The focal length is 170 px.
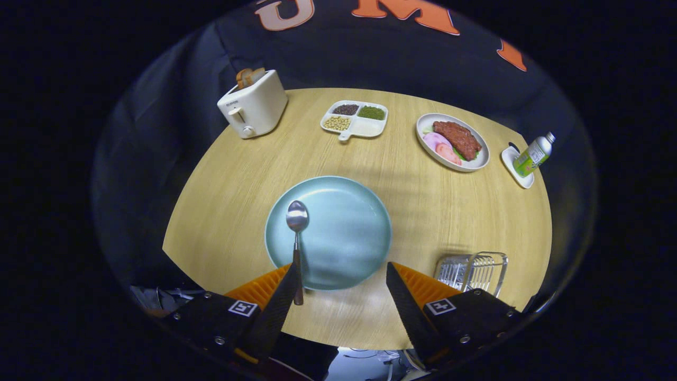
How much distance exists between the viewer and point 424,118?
36.3cm

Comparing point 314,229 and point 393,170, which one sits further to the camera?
point 393,170

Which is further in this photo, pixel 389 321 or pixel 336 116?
pixel 336 116

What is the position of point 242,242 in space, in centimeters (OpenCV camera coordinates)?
(-19.1, 9.8, 28.3)

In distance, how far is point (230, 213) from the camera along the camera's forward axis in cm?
31.3

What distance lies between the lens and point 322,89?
1.706 feet

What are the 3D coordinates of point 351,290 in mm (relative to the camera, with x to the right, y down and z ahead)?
(15, 166, 235)

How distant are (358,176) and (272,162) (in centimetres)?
20.1

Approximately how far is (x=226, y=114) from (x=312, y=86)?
0.44 metres

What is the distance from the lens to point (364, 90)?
49.8cm

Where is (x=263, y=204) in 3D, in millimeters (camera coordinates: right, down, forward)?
(-155, 16, 317)

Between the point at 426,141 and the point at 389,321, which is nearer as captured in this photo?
the point at 389,321

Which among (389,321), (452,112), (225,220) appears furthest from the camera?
(452,112)

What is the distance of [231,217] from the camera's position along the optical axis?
30.8 centimetres

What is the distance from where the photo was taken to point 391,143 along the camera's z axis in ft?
1.20

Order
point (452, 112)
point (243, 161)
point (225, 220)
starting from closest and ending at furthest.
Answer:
1. point (225, 220)
2. point (243, 161)
3. point (452, 112)

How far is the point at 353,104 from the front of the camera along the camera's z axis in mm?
432

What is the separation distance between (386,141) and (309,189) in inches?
8.56

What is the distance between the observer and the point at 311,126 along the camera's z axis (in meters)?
0.41

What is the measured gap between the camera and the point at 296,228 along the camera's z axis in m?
0.28

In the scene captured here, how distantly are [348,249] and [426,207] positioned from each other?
0.16 m

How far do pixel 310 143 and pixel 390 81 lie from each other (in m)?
0.43

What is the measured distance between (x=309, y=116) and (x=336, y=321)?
1.800ft
